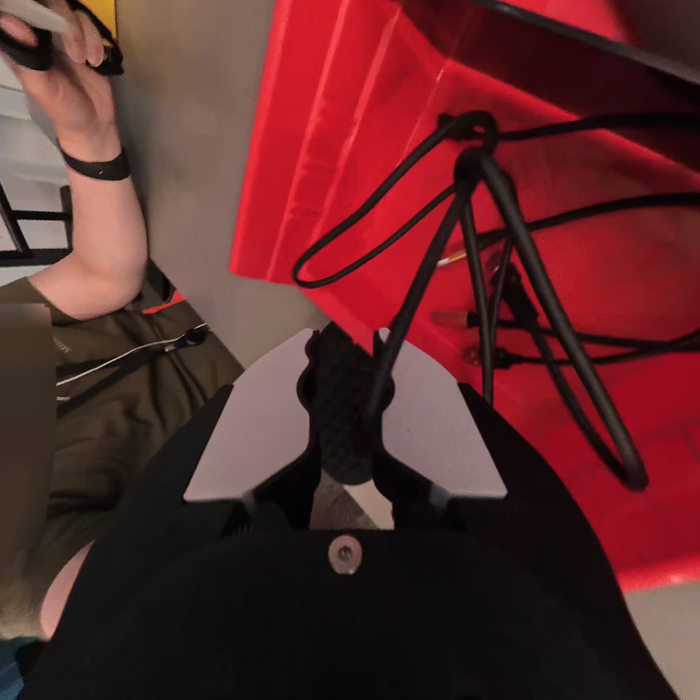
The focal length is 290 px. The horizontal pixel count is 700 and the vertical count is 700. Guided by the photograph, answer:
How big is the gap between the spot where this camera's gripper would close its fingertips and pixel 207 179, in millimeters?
291

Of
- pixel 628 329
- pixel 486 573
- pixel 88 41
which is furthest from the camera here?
pixel 88 41

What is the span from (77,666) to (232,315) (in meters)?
0.357

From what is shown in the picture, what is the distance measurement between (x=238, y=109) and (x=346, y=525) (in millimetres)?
1720

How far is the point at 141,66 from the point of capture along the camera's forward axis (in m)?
0.326

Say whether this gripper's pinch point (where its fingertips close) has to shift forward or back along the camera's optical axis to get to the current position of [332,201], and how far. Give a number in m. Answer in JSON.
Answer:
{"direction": "forward", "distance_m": 0.029}

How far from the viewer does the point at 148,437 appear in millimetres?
422

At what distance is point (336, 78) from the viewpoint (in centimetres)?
12.9

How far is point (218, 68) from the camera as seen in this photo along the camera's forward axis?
0.262 metres

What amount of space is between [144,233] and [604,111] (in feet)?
1.713

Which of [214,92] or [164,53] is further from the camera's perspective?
[164,53]

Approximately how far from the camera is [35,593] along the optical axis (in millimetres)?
277

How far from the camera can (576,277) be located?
15.5 cm

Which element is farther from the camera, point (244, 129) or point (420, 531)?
point (244, 129)

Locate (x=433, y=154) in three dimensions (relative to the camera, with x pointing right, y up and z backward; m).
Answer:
(0.050, 0.118, -0.178)

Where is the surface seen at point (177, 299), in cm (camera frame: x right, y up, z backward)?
(-46.0, 13.3, -78.0)

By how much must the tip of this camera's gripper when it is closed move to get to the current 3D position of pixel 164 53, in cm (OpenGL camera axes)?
(-18.7, 29.5, -15.4)

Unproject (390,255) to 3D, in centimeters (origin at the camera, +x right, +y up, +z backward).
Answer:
(3.0, 6.9, -21.4)

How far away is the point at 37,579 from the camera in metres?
0.281

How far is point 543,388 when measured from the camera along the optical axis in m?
0.180

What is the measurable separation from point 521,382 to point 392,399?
0.454 feet

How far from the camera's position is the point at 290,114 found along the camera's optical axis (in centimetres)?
12.7

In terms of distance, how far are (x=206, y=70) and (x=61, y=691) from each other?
0.394 metres

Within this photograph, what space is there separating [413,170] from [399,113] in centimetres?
3.2

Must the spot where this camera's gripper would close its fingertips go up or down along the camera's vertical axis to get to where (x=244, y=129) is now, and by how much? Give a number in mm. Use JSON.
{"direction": "up", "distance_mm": 193}

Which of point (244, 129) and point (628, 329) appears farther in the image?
point (244, 129)

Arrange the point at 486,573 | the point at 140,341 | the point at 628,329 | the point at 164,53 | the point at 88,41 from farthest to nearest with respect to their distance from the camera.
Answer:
1. the point at 140,341
2. the point at 164,53
3. the point at 88,41
4. the point at 628,329
5. the point at 486,573
